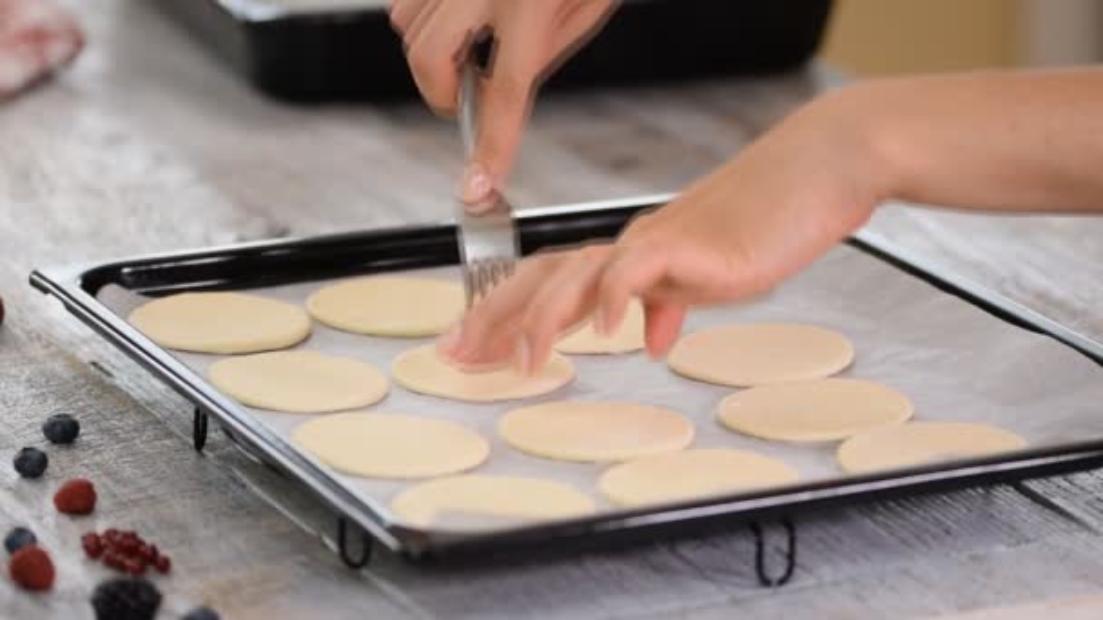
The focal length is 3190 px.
Q1. For a 1 cm opening, is the fork near x=488, y=218 narrow enough? Answer yes or no.
A1. No

Q2. How long is the pale dough disc near x=488, y=501, measured along its longest visible side (cm)?
A2. 7

Q3. So how far is the fork near x=488, y=218 from the pale dough disc near x=488, y=501 (cm)?
A3. 20

